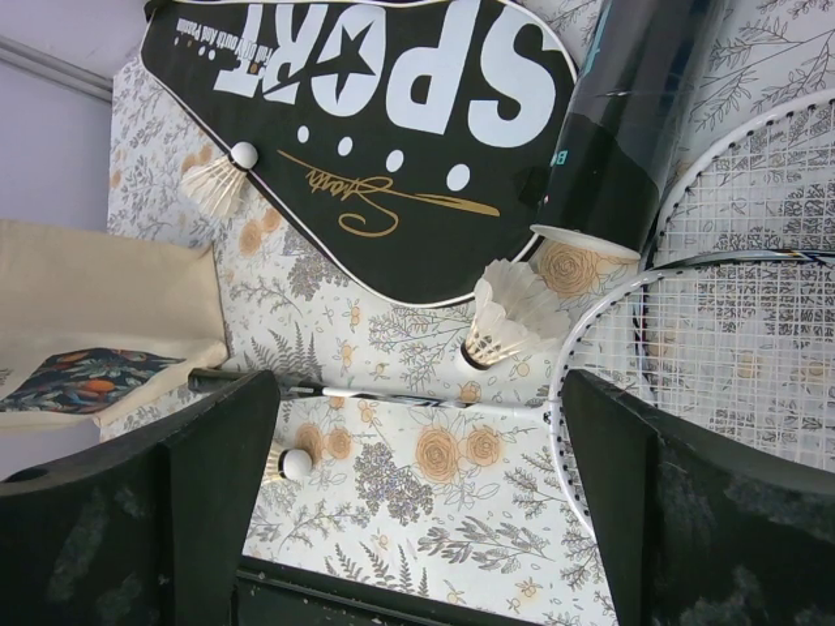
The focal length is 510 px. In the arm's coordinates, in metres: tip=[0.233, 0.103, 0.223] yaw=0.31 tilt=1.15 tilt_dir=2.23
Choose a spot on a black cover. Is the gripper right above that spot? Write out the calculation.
Black cover: at (367, 183)
Spot straight below the gripper: (632, 392)
Error right in the picture ≈ -0.202 m
Error up in the picture ≈ 0.183 m
Picture right, in the arm's axes = (cos(yaw), sin(yaw)) = (cos(0.31), sin(0.31)) = (0.952, 0.305)
Picture up, in the arm's axes = (-sin(yaw), cos(yaw)) = (-0.305, 0.952)
Move = error right × picture right + error up × picture up = -0.202 × (0.952, 0.305) + 0.183 × (-0.305, 0.952) = (-0.248, 0.113) m
Target = tip + move = (0.233, 0.103) + (-0.248, 0.113) = (-0.015, 0.216) m
Distance to move = √((-0.248)² + 0.113²) = 0.273 m
Lined up (within 0.02 m)? 0.273 ≥ 0.02, so no
